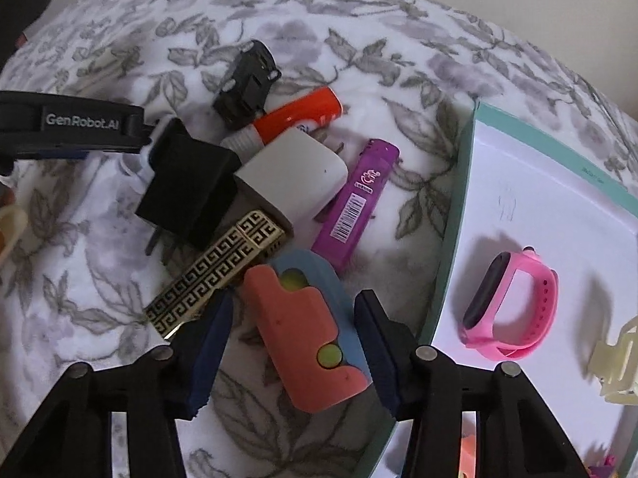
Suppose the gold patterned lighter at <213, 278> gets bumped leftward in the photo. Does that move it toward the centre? No
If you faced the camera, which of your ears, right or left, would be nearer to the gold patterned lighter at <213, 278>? Right
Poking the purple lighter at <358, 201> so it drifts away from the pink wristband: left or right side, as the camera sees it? Right
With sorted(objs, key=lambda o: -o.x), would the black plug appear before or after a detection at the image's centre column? After
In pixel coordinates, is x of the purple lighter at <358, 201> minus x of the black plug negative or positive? Positive
